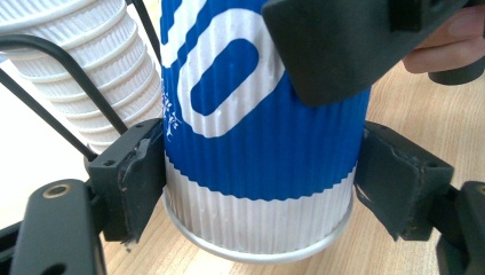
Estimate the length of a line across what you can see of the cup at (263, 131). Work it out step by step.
True span ~ 5.3 cm
Opposite edges: (165, 131), (362, 131)
Span in the image = 362 - 165 = 197 px
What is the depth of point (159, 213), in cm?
18.7
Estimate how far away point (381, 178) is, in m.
0.07
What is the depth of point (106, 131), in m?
0.17
